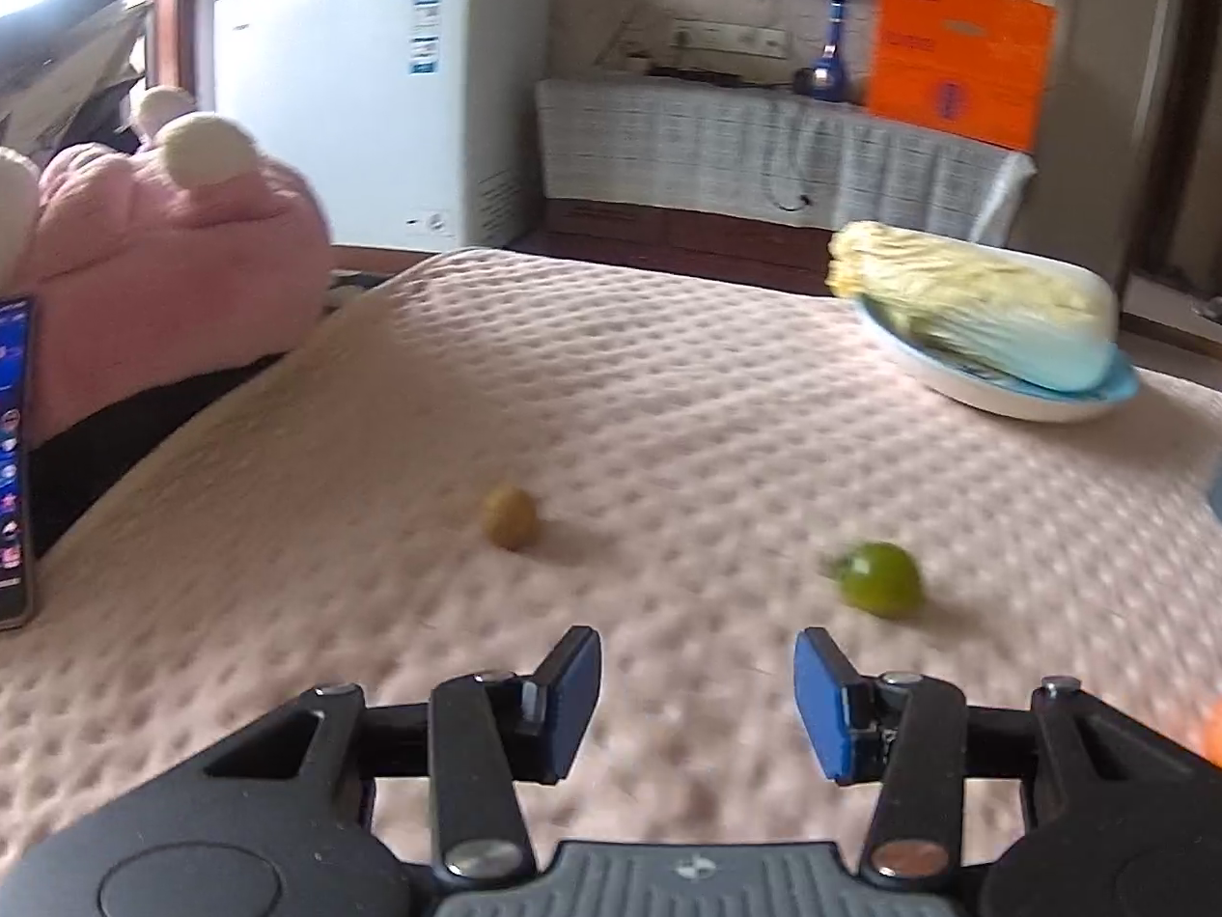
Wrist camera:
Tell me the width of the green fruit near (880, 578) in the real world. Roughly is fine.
34 mm
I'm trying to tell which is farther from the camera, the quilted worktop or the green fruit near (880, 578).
The quilted worktop
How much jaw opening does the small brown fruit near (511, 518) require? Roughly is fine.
23 mm
